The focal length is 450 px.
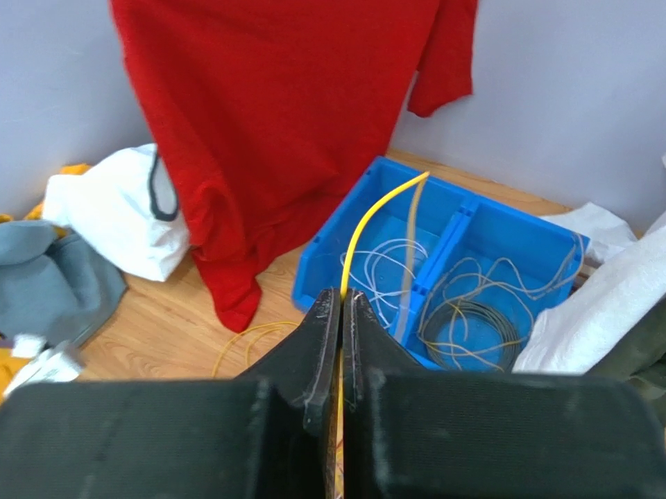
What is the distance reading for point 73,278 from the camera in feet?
2.092

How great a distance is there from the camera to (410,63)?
0.562 m

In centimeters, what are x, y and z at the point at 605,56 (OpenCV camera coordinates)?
(32.7, -23.1, 52.5)

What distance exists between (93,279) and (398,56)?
20.42 inches

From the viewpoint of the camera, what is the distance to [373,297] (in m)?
0.646

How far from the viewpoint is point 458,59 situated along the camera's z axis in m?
0.598

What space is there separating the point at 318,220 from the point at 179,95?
0.333m

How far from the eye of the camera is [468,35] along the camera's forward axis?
0.578 meters

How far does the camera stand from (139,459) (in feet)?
0.102

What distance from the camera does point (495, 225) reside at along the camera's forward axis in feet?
2.005

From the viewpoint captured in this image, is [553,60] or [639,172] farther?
[639,172]

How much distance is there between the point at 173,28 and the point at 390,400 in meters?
0.416

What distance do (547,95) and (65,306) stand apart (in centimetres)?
70.5

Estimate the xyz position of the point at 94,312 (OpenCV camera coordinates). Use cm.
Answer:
(-33.5, 8.9, 62.9)

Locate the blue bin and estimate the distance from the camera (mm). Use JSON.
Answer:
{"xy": [527, 244], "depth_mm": 604}

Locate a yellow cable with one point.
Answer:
[367,216]

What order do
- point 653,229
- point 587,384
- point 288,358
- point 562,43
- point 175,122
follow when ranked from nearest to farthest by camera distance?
point 587,384 < point 288,358 < point 653,229 < point 175,122 < point 562,43

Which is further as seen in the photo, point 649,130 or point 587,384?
point 649,130

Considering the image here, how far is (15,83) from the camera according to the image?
0.626m
